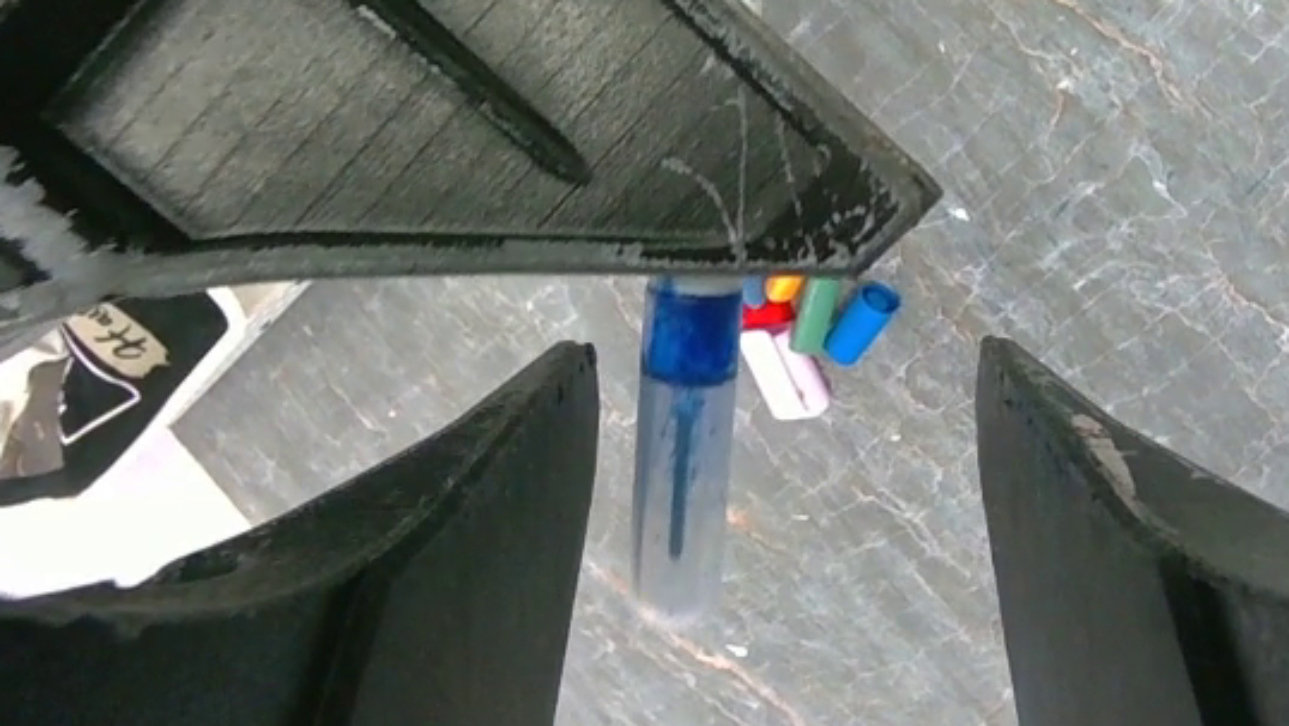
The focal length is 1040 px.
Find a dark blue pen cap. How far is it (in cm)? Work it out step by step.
Location: (854, 324)
Opposite edges: (833, 361), (887, 285)
Apparent size = √((887 - 833)² + (361 - 285)²) = 93 px
Actual size ≈ 3.5 cm
Depth = focal length × actual size / apparent size = 1040 × 3.5 / 93 = 39.1 cm
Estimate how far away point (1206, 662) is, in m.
0.07
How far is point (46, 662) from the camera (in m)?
0.04
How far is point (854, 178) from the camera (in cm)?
11.8
